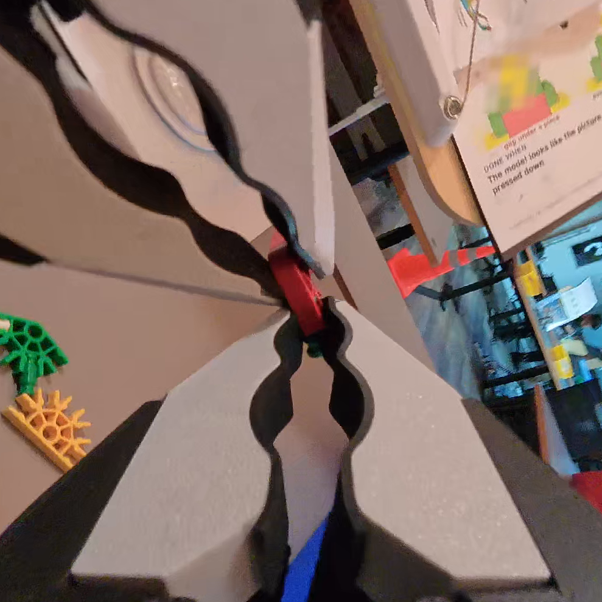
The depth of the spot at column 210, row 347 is 31.2 cm.
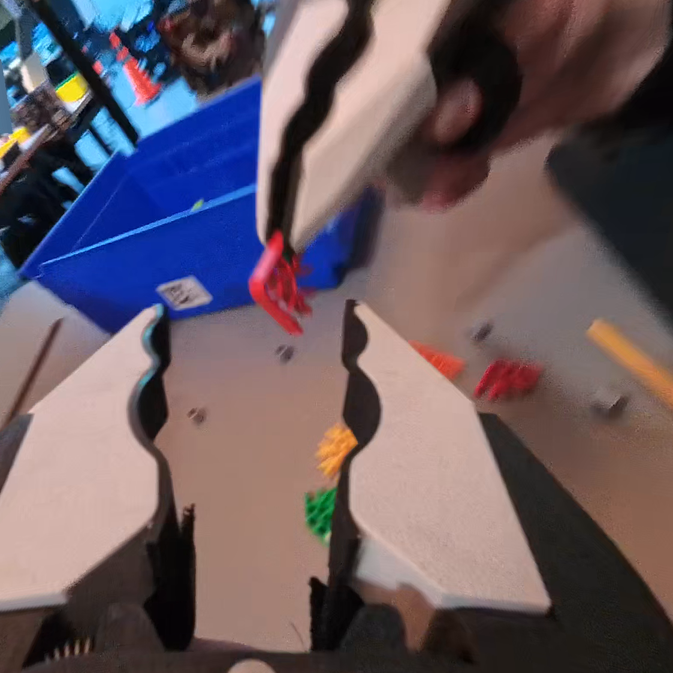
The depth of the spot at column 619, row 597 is 6.7 cm.
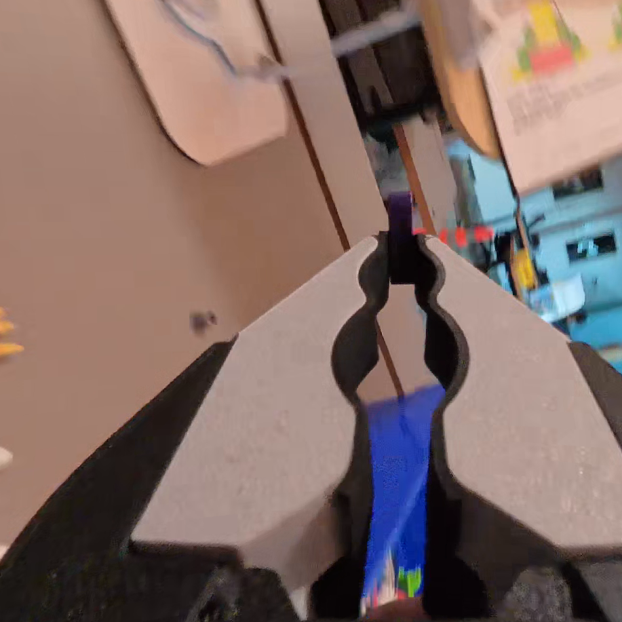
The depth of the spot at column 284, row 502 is 7.0 cm.
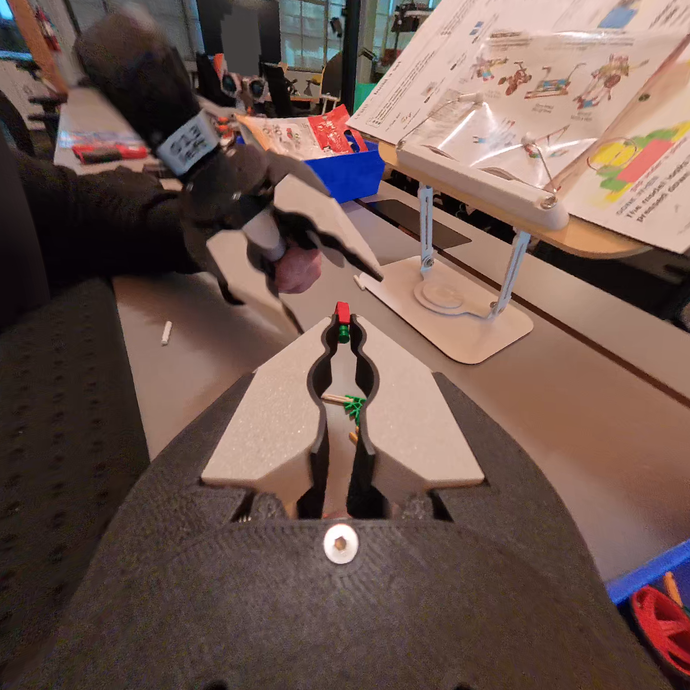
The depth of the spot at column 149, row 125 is 16.8 cm.
